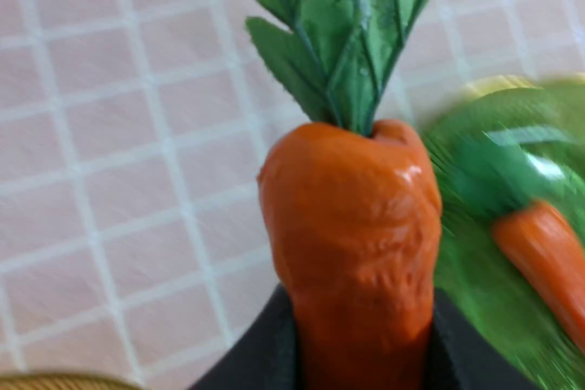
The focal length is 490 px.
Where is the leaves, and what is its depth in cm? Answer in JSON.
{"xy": [347, 60], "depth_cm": 9.1}
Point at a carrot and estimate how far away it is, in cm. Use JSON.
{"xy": [351, 216], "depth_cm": 8.0}
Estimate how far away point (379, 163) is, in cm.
8.3
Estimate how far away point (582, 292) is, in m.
0.290
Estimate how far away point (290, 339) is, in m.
0.086
